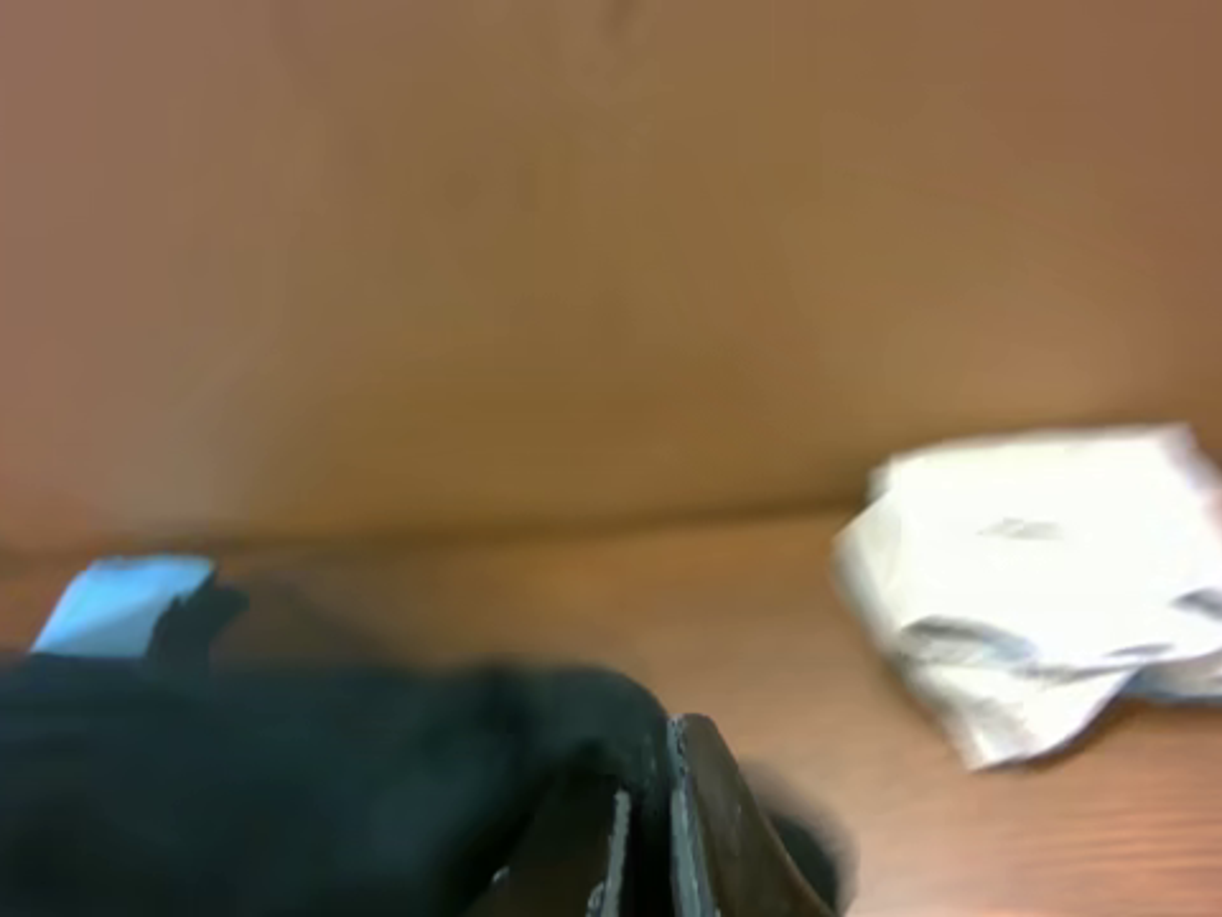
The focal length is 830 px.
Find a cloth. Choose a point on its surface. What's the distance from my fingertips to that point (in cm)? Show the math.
Where the fingertips would meet: pixel (647, 757), depth ~ 9.5 cm
Cloth: pixel (1055, 582), depth ~ 62.2 cm
Forward = object depth - fingertip depth = 62.2 - 9.5 = 52.7 cm
Right of the fingertips ~ 30.7 cm
Down from the fingertips ~ 6.2 cm
Total distance = sqrt(forward**2 + right**2 + down**2) = sqrt(52.7**2 + 30.7**2 + 6.2**2) = 61.3 cm
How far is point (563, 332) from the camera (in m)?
0.67
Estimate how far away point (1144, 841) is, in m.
0.56
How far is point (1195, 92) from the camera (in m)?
0.51
